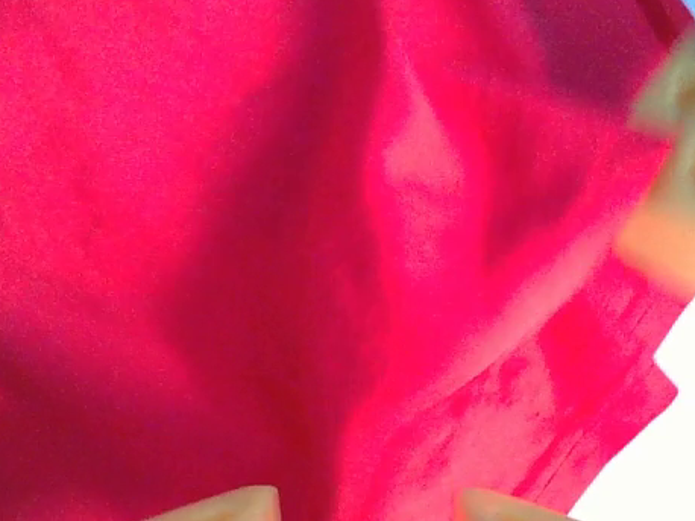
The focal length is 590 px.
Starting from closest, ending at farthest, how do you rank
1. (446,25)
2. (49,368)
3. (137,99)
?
(49,368), (137,99), (446,25)

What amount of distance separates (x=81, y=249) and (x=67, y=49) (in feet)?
0.189

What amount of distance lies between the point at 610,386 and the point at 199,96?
17.4cm

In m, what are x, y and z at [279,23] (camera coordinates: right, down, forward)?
(-0.021, -0.075, 0.193)

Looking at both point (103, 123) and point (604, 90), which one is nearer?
point (103, 123)

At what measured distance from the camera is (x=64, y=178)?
0.552 ft

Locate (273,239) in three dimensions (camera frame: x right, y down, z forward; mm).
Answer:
(-22, -6, 182)

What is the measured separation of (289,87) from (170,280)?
0.071 m

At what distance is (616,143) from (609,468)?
0.131 meters

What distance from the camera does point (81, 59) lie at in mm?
174

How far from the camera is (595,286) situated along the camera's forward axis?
8.51 inches

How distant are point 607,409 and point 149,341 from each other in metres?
0.161

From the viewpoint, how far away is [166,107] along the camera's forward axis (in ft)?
0.590

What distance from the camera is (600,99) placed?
0.229m

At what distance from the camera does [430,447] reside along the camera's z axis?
18.7cm

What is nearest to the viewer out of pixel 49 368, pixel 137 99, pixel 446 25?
pixel 49 368

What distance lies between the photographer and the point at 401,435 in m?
0.180

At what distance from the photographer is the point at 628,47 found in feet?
0.777

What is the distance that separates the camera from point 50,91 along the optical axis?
170mm

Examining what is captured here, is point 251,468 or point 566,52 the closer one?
point 251,468

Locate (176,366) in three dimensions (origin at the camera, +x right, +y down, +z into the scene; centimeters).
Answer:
(-4.9, 3.0, 16.7)

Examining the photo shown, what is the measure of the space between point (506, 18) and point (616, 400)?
0.146 m

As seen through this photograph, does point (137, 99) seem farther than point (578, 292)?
No
